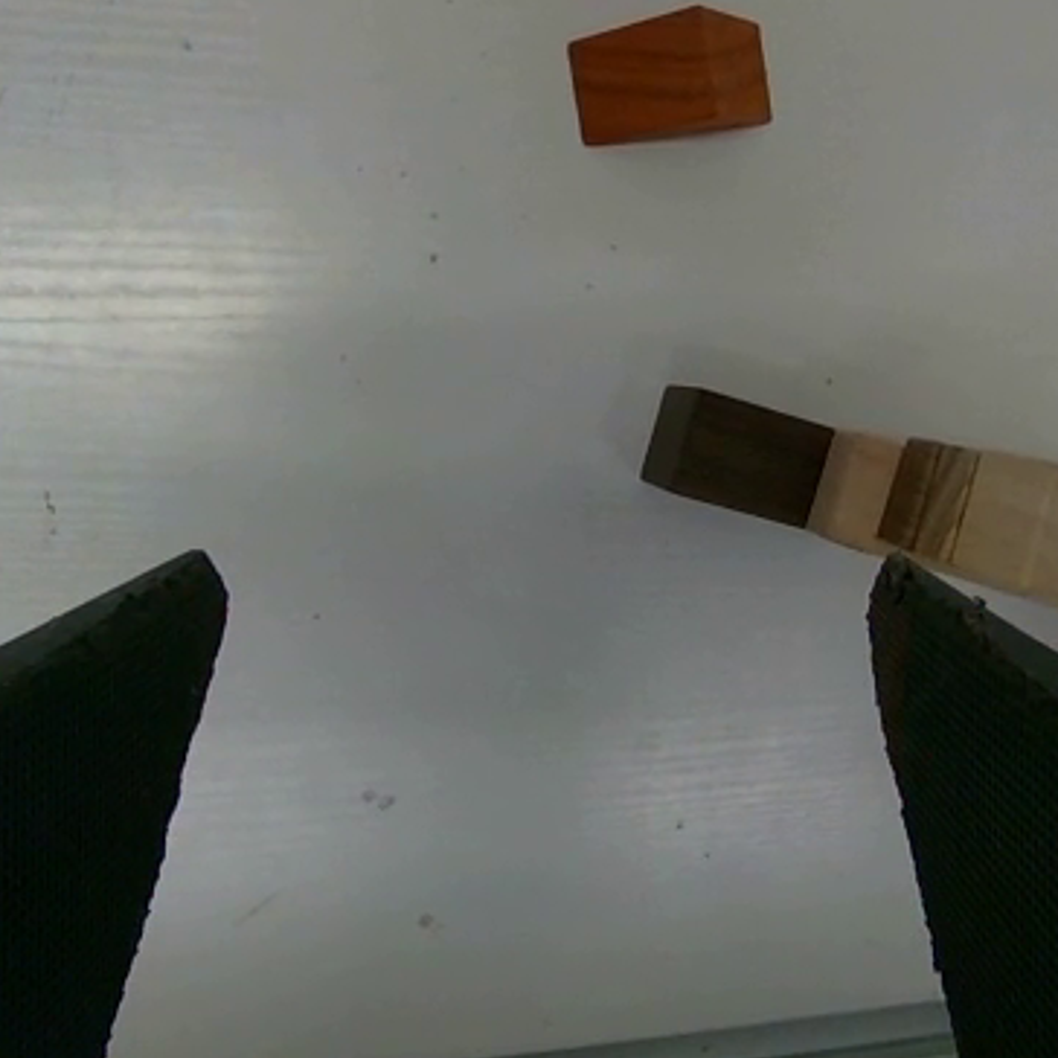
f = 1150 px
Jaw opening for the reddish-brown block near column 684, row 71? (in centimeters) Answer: about 3 centimeters
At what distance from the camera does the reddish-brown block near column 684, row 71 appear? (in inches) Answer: about 12 inches
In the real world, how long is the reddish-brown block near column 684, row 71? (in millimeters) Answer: about 56 millimeters
